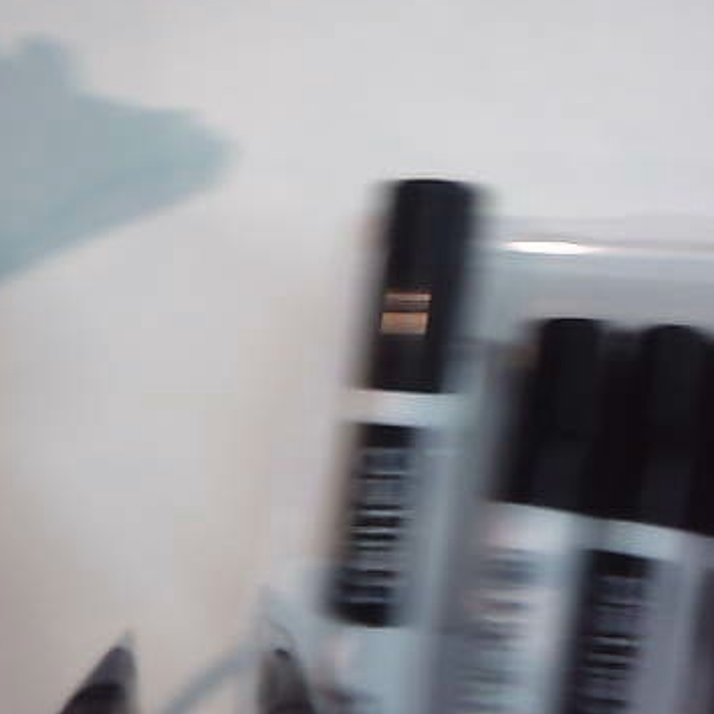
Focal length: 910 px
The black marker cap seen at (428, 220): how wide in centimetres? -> 1.4
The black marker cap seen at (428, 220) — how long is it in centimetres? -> 3.7
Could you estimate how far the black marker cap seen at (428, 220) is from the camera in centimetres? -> 15.8
